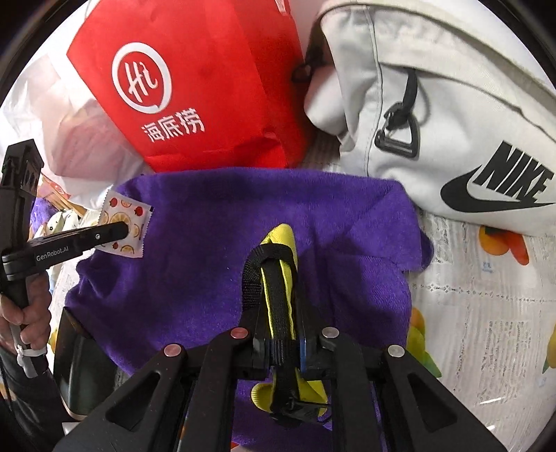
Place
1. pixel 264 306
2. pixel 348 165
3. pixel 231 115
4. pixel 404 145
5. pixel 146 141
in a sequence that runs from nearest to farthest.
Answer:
pixel 264 306 < pixel 404 145 < pixel 231 115 < pixel 348 165 < pixel 146 141

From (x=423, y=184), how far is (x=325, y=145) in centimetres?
13.5

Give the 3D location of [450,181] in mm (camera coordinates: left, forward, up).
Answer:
(-125, 119, 41)

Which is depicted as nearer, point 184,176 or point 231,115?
point 231,115

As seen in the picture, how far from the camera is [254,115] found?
0.496ft

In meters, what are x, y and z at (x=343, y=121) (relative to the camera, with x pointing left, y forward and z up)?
(-0.052, 0.158, 0.097)

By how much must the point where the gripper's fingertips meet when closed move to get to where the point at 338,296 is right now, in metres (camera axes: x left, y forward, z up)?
(-0.038, 0.013, -0.006)

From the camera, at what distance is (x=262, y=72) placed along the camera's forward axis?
12.3 cm

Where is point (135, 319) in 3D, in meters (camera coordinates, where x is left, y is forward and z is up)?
(0.157, 0.175, -0.087)

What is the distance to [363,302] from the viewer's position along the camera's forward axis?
12.5cm

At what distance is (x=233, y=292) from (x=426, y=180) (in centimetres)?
17.9

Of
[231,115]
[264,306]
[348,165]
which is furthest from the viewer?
[348,165]

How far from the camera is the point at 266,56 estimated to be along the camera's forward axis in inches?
4.70

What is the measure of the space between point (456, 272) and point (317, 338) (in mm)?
147

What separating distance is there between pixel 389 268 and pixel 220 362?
0.111 metres

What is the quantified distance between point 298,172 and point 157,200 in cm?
18.6

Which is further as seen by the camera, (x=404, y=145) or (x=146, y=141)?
(x=146, y=141)

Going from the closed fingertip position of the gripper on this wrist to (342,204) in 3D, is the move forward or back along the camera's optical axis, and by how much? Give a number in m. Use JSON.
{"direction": "forward", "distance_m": 0.039}

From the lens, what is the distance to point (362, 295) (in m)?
0.128

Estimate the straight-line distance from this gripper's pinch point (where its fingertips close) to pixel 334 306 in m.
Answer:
0.039

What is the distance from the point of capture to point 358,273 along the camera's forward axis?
13.7 cm

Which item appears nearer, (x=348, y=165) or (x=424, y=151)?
(x=424, y=151)

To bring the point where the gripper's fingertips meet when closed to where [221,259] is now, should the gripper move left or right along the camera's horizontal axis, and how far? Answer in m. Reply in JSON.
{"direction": "left", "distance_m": 0.057}

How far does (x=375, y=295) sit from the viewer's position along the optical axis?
122 millimetres

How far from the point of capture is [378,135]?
13.1 centimetres

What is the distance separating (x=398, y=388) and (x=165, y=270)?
219mm

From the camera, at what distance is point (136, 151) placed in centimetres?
25.9
